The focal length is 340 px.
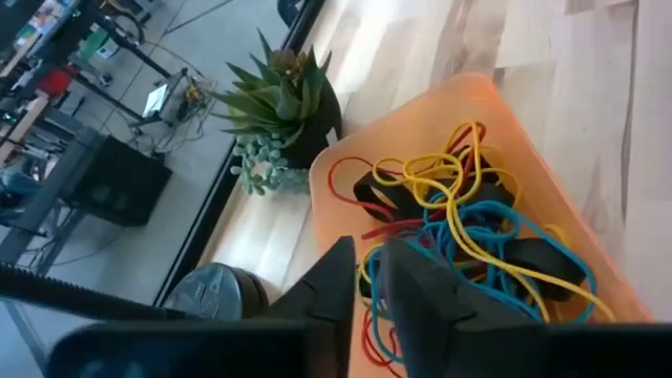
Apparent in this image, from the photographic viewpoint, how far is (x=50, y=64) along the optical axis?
2.48 meters

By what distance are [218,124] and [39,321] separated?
208.8 centimetres

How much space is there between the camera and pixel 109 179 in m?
2.16

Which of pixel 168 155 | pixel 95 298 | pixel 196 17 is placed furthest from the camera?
pixel 196 17

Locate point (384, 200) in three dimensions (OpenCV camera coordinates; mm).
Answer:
(31, 5, 232)

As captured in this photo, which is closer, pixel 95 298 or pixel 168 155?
pixel 95 298

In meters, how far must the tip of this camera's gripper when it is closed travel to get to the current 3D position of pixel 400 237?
0.10

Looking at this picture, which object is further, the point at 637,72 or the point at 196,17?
the point at 196,17

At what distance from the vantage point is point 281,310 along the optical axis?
0.203 ft

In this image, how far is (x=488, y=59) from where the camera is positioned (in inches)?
11.09

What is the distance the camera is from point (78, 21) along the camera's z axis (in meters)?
2.51

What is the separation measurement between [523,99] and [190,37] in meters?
4.21

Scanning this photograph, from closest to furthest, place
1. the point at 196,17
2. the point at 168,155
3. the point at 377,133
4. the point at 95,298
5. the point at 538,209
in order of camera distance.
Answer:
the point at 538,209 < the point at 377,133 < the point at 95,298 < the point at 168,155 < the point at 196,17

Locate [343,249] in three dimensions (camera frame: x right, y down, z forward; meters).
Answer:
(0.001, 0.016, 0.095)

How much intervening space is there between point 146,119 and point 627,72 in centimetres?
328.0

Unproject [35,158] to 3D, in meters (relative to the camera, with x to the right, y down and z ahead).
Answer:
(-2.313, -0.260, 2.561)

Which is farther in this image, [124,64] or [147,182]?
[124,64]

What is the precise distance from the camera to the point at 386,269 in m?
0.10

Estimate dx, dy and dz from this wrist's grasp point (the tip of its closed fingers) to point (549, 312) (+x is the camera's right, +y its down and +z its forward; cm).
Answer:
(9.1, 3.8, 5.1)

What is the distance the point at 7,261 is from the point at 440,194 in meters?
2.99

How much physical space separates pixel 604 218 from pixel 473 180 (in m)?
0.07

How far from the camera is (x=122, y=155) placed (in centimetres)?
221.4

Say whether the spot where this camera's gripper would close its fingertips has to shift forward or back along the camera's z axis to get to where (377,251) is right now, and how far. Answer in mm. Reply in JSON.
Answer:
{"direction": "forward", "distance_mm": 89}

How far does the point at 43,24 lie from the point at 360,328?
10.450ft

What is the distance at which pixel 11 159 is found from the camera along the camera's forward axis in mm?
2098

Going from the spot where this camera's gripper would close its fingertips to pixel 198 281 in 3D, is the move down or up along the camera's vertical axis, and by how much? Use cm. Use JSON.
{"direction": "down", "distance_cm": 6.3}

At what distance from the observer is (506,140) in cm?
20.0
